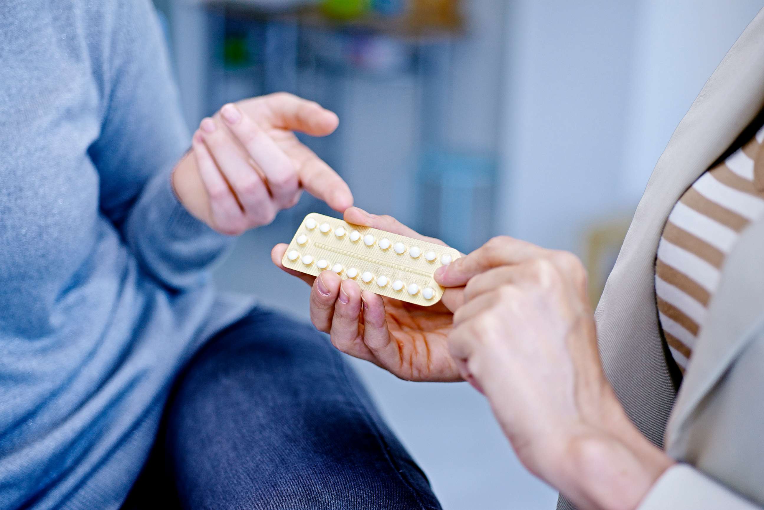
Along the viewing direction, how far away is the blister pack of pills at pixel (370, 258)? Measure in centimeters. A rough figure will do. 48 cm
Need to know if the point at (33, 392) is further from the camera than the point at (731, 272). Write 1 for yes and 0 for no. 1
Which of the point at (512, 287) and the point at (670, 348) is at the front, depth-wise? the point at (512, 287)
